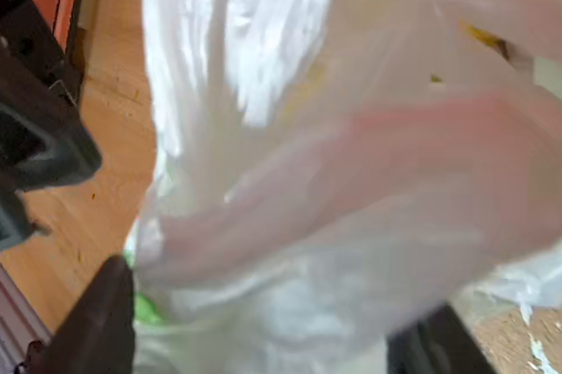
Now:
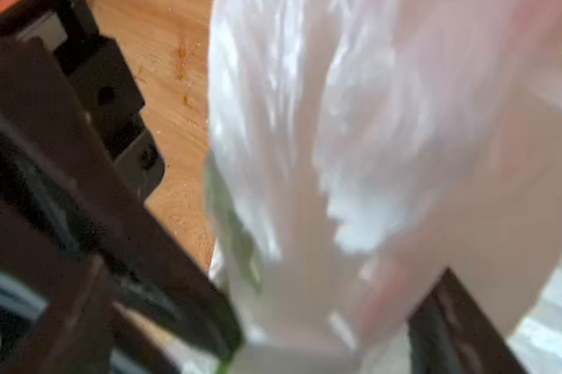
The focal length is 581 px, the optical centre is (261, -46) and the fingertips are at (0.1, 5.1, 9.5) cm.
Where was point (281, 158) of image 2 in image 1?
[196, 70]
